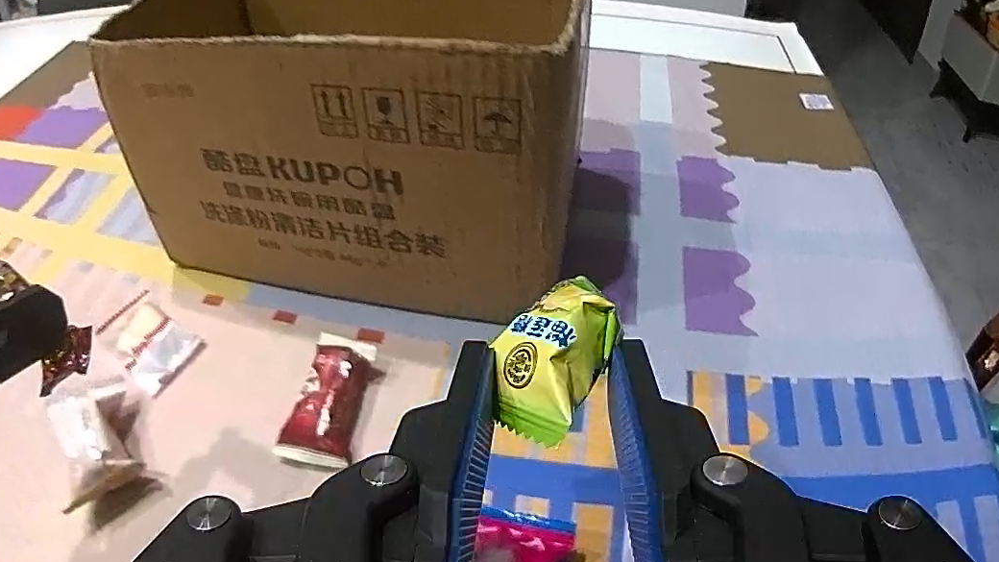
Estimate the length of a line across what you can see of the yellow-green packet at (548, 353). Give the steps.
Real span ≈ 2.0 cm
Edges: (505, 329), (595, 380)
Span in pixels = √((595 − 505)² + (380 − 329)²) = 103 px
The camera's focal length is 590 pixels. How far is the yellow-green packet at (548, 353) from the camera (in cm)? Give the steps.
Depth = focal length × real span ÷ span in pixels = 590 × 2.0 ÷ 103 = 11.5 cm
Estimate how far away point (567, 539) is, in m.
0.183
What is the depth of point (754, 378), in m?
0.264
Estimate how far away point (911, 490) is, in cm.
20.9
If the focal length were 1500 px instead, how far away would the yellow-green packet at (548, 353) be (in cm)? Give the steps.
Depth = focal length × real span ÷ span in pixels = 1500 × 2.0 ÷ 103 = 29.1 cm
